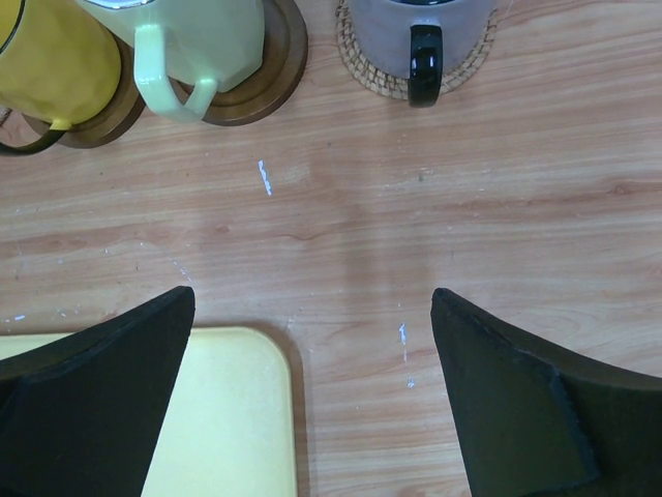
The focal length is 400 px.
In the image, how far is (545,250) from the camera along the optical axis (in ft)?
0.83

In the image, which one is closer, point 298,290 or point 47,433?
point 47,433

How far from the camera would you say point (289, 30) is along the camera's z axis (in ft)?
0.91

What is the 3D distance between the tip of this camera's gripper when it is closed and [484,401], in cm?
6.9

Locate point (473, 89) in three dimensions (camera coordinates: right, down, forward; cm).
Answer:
(9.7, -10.4, 26.7)

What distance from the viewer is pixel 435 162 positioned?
0.27 metres

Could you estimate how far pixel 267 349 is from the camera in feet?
0.89

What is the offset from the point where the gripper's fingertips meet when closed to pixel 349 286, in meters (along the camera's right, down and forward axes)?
(0.020, 0.007, 0.122)

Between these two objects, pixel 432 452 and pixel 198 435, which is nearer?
pixel 432 452

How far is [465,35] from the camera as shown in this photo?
0.21 m

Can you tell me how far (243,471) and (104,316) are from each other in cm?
15.0

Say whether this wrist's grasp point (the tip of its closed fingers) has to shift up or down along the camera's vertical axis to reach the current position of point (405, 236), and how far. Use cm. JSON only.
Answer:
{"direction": "up", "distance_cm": 2.6}

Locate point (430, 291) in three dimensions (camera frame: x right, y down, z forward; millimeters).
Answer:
(67, 30, 263)

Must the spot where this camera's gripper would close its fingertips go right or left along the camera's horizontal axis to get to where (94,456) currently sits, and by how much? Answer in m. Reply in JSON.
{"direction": "left", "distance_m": 0.045}

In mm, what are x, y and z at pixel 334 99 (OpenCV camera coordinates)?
(5, -102, 281)

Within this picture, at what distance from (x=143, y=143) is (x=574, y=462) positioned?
1.037 ft

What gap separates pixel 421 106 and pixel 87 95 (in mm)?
224

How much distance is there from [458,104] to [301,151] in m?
0.11

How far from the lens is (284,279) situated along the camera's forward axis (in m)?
0.28

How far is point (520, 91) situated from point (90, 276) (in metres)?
0.33

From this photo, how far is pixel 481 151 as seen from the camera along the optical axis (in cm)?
26.4

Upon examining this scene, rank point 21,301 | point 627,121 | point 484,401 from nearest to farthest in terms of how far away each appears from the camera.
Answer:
1. point 484,401
2. point 627,121
3. point 21,301

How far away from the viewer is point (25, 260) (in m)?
0.31

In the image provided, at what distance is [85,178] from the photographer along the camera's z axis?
30.6cm

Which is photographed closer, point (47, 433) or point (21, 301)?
point (47, 433)

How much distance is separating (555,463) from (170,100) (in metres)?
0.20

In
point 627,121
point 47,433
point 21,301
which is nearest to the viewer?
point 47,433
